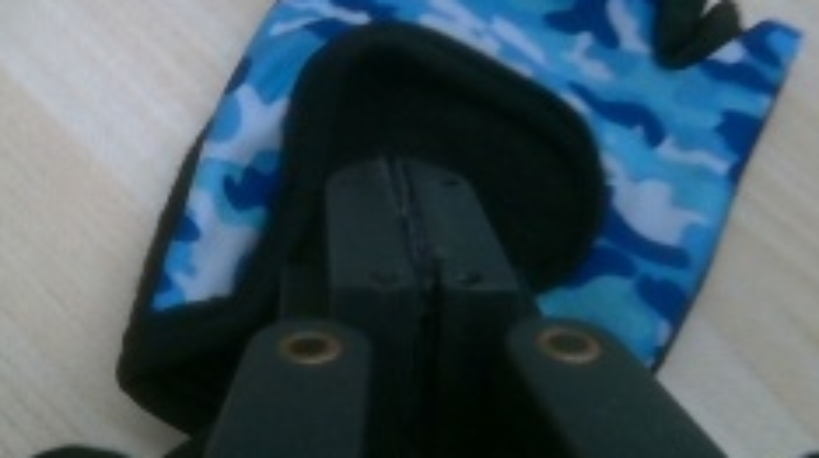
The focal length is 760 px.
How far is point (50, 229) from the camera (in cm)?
12.4
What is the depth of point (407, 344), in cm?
7.6
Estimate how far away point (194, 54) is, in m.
0.138
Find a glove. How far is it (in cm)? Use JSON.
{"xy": [495, 43], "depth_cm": 13.4}
